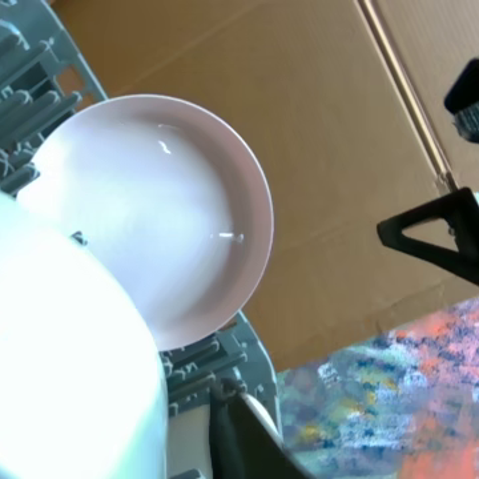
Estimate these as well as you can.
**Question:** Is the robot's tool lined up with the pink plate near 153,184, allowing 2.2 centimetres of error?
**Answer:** No

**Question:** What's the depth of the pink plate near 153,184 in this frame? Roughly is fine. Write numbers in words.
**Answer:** Thirty-three centimetres

